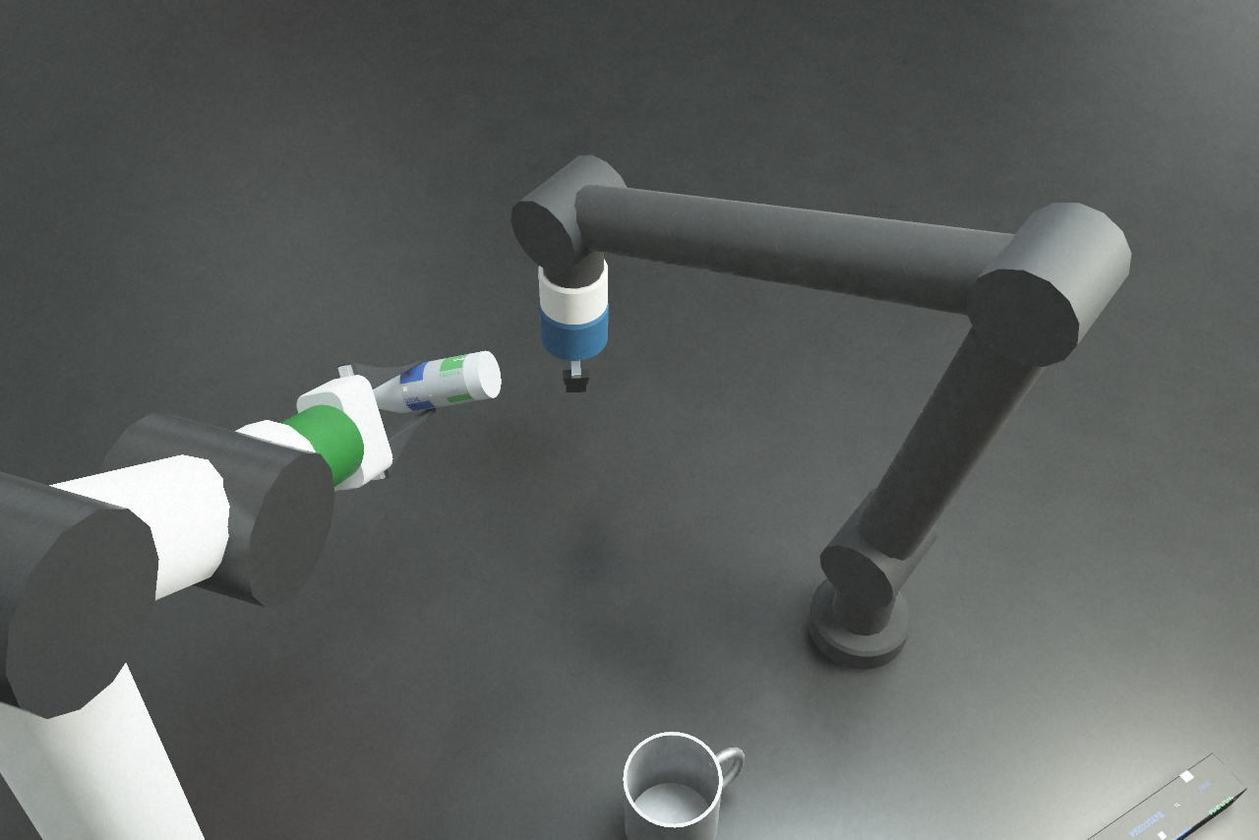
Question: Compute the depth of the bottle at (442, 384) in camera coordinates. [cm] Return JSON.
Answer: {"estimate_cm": 104.2}

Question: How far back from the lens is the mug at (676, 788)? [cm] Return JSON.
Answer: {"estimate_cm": 112.6}

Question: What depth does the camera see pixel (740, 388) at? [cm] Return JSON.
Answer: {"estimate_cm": 147.4}

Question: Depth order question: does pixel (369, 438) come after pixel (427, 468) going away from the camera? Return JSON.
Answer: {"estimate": false}

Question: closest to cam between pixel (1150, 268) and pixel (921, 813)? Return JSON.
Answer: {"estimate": "pixel (921, 813)"}

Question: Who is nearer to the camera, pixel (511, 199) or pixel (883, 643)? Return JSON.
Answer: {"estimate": "pixel (883, 643)"}

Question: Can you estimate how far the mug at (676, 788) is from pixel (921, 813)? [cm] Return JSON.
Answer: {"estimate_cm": 23.8}

